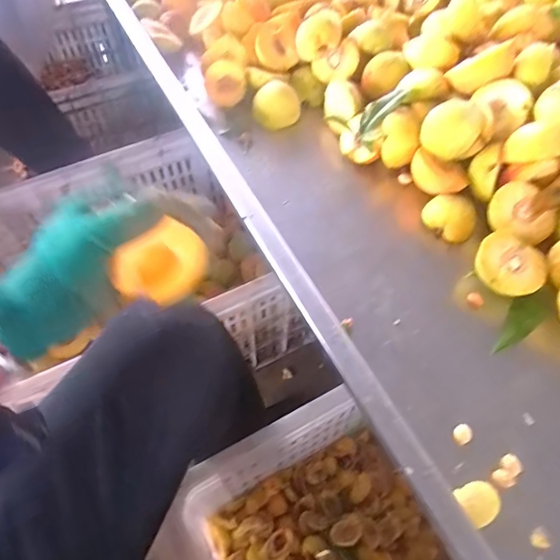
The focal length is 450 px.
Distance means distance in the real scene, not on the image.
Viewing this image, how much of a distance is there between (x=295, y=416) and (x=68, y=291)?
315 millimetres

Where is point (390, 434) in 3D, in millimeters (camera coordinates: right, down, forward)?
(80, 112, 329)

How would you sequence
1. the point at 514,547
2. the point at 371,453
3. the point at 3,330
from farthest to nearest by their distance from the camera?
1. the point at 371,453
2. the point at 514,547
3. the point at 3,330

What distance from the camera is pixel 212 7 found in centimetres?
68.4

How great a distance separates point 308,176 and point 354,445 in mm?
403

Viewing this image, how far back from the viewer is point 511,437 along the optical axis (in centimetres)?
37.4

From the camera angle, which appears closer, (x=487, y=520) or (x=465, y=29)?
(x=487, y=520)

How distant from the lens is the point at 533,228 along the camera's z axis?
18.36 inches

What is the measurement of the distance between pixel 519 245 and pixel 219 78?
1.390 ft

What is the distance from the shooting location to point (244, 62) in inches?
24.02

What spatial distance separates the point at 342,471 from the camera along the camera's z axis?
0.656 metres

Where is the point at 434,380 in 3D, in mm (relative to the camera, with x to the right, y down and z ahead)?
(137, 89, 404)

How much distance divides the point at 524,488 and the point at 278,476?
33.7cm

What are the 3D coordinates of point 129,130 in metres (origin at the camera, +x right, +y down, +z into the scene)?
(-0.328, -0.326, 0.991)

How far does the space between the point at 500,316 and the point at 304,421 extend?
0.239m

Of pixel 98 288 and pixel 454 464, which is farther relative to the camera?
pixel 454 464

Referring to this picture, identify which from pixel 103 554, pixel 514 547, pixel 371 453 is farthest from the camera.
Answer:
pixel 371 453

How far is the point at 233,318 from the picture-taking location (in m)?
0.652

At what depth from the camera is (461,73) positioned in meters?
0.537

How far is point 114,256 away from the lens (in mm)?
280

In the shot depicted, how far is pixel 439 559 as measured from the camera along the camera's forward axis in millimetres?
587

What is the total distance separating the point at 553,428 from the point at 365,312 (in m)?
0.183

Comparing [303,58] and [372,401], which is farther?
[303,58]
